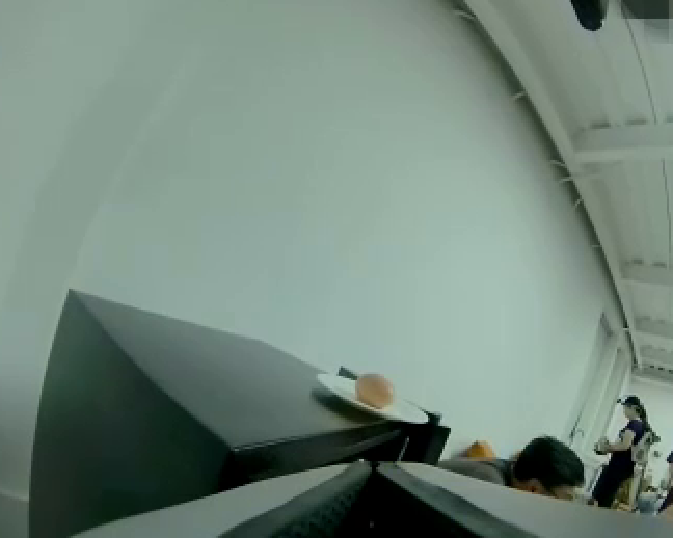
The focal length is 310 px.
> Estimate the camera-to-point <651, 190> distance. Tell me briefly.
The distance from the camera to point <651, 190> is 158.4 cm.
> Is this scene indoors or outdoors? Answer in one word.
Indoors
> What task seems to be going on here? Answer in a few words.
Possibly picking up the egg-like object
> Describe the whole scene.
A white plate holding a round, brownish, egg-like object sits at the edge of a dark, boxy appliance or cabinet against a plain pale wall. Dark gripper parts show at the bottom of the view. At the lower right are a person's dark-haired head and, farther back, a standing person in a cap and dark clothes, under a white beamed ceiling.
